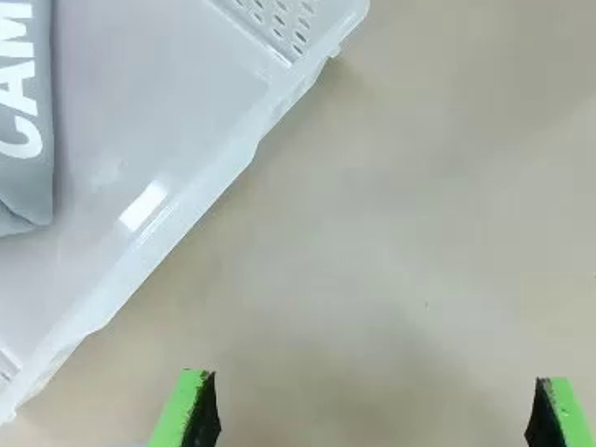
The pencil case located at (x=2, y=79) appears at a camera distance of 233 millimeters.
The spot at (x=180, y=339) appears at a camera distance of 252 millimeters.
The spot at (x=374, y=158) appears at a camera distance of 267 millimeters.
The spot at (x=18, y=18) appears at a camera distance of 239 millimeters.
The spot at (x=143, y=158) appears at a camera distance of 261 millimeters.
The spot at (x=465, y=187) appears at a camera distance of 268 millimeters.
